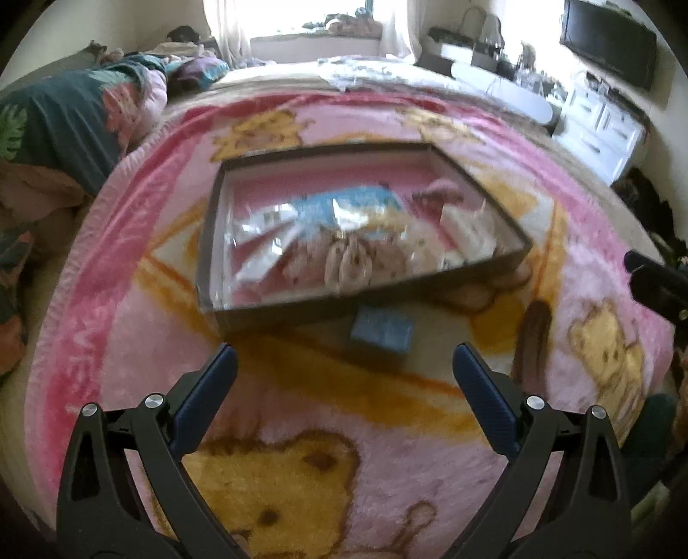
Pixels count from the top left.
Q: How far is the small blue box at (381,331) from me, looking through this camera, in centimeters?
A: 17.0
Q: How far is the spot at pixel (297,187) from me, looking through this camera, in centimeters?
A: 30.8
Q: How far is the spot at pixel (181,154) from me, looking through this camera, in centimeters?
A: 38.8
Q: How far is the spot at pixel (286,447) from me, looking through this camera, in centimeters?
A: 13.7
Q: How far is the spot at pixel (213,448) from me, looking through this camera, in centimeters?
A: 13.0
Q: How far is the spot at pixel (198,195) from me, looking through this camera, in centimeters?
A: 30.8
